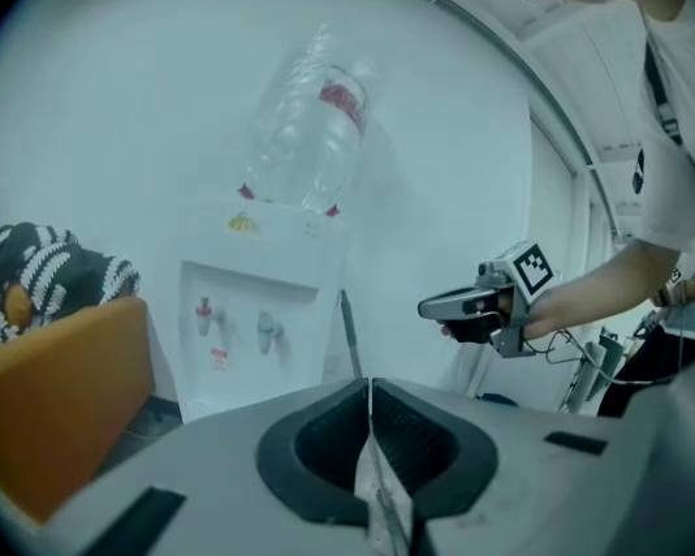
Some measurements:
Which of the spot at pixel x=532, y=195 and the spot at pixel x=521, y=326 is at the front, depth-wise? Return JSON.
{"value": "spot at pixel x=521, y=326"}
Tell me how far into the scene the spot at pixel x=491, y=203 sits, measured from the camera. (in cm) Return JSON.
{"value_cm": 83.9}
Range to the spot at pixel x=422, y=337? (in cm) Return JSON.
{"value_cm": 84.2}
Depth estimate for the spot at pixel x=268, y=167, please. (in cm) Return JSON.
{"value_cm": 33.9}
